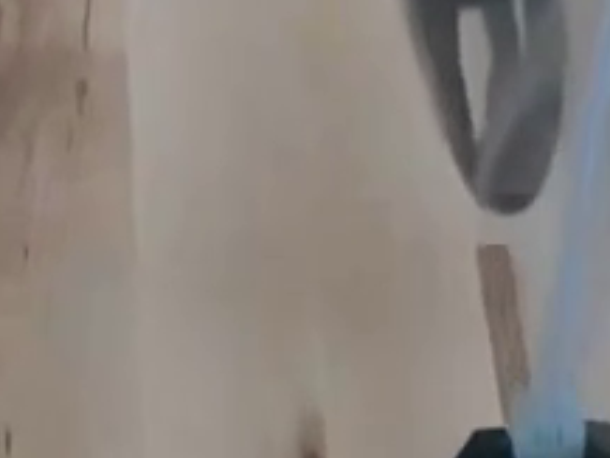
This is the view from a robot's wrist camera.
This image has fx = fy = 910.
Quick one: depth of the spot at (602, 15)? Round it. About 0.28 metres.
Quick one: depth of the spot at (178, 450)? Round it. About 0.23 metres.
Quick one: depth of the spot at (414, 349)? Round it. About 0.24 metres.
